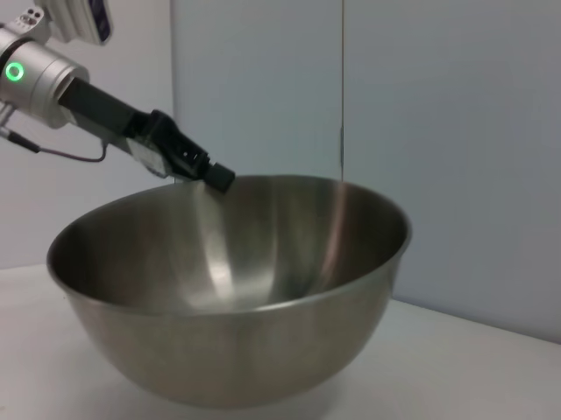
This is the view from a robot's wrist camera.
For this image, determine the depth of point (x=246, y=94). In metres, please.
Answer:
The camera sees point (x=246, y=94) at a depth of 0.784 metres.
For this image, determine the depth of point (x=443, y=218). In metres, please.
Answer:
The camera sees point (x=443, y=218) at a depth of 0.566 metres.
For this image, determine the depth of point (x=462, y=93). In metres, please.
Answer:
The camera sees point (x=462, y=93) at a depth of 0.534 metres.
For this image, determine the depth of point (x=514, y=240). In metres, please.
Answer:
The camera sees point (x=514, y=240) at a depth of 0.512 metres.
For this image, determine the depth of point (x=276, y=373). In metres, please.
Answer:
The camera sees point (x=276, y=373) at a depth of 0.246 metres.
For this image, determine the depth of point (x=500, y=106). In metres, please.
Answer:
The camera sees point (x=500, y=106) at a depth of 0.507 metres.
